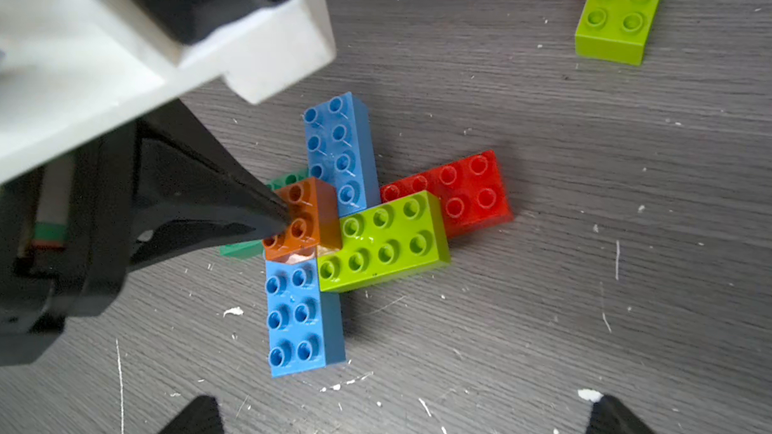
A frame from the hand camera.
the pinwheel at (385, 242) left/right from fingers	left by 13 mm
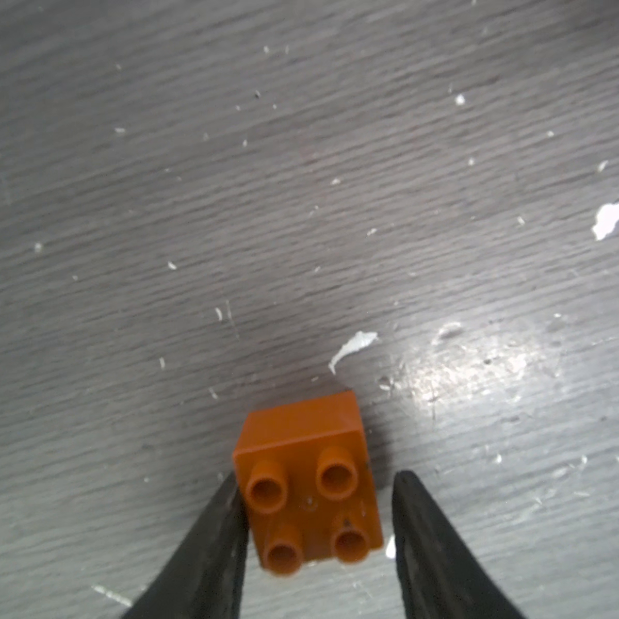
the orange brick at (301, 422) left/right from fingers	left by 3 mm
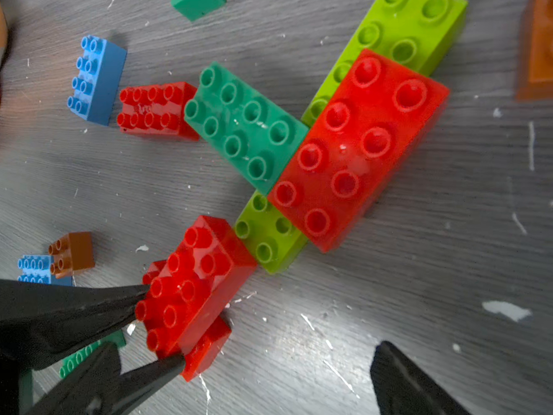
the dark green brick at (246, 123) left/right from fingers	left by 3 mm
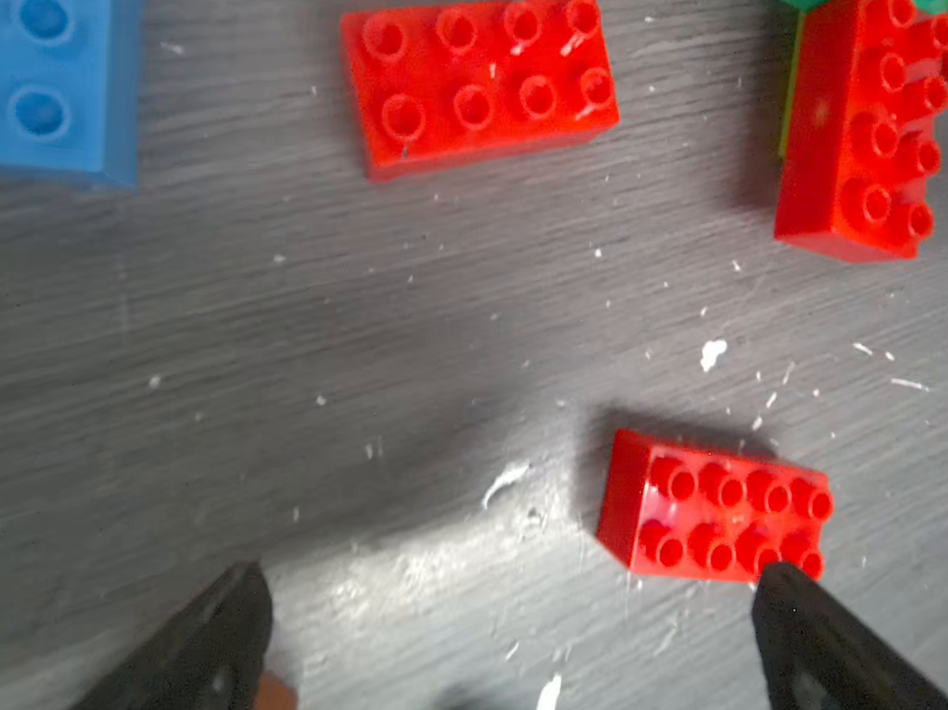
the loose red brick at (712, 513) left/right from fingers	right by 58 mm
